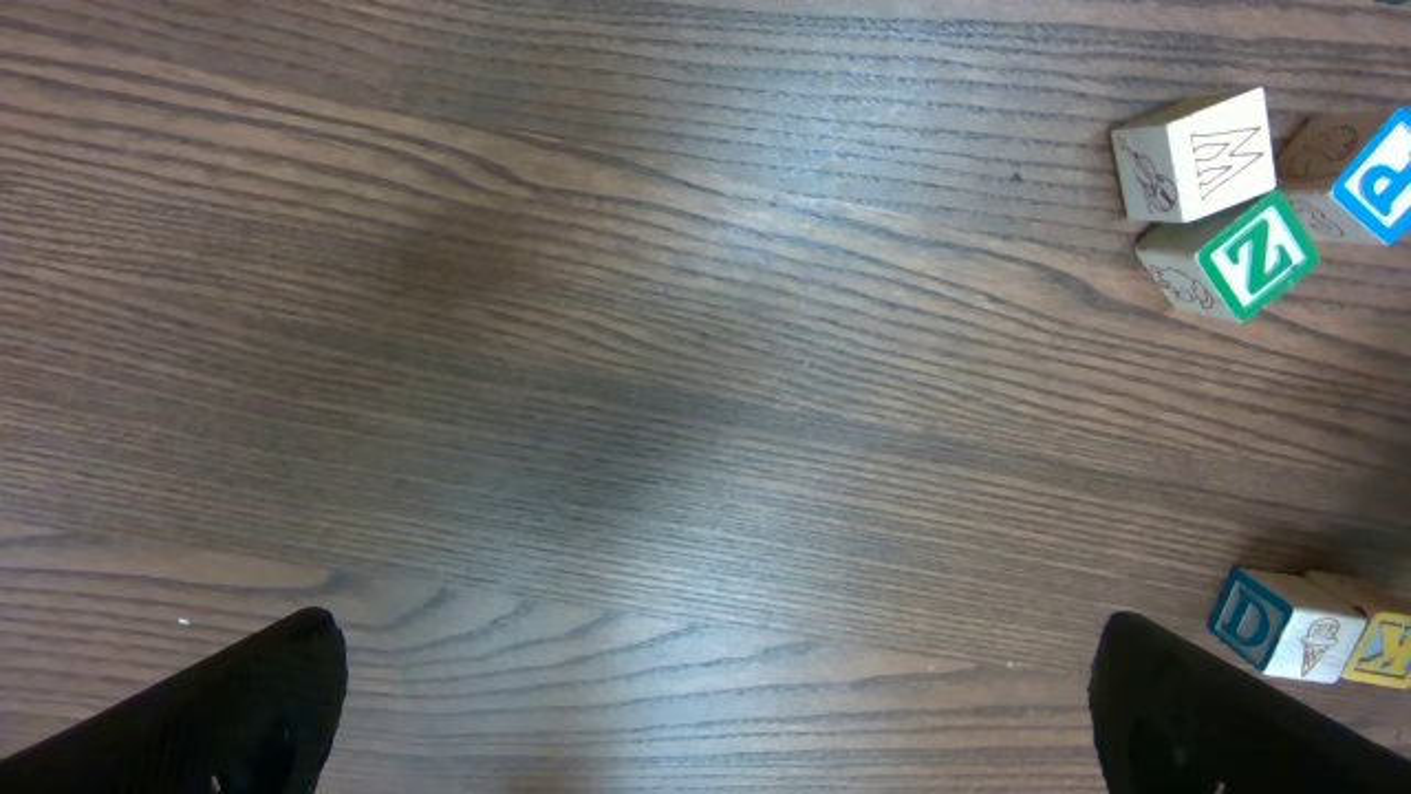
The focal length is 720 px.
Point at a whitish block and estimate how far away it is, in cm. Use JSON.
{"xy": [1193, 151], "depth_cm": 20.6}
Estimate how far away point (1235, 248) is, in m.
0.215
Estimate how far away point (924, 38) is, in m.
0.221
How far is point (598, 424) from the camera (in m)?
0.251
